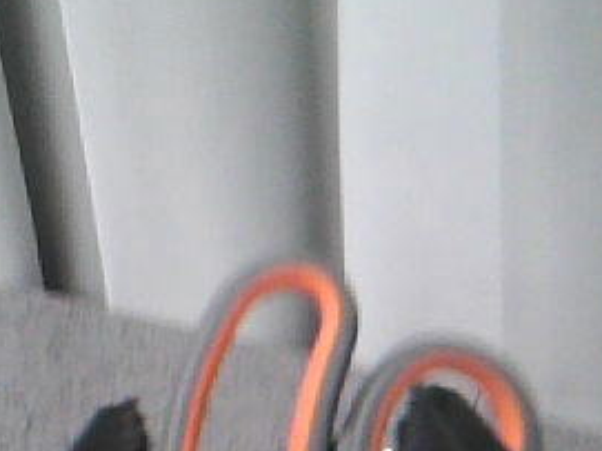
The point at (254, 421) is how far from the camera in cm? A rough figure will do. Tell me briefly.
Estimated at 45 centimeters.

The point at (598, 72) is how far from the camera in cm? A rough figure will do. Tell me briefly.
Estimated at 38 centimeters.

The point at (500, 309) is how far from the camera in cm? A rough figure will do. Tell me briefly.
Estimated at 43 centimeters.

The point at (14, 29) is how far from the camera in cm? A rough figure will do. Tell me briefly.
Estimated at 48 centimeters.

The point at (261, 3) is how far from the camera in cm? A rough figure will do. Tell me briefly.
Estimated at 43 centimeters.

The point at (1, 381) is how far from the camera in cm? A rough figure will do. Tell me briefly.
Estimated at 47 centimeters.

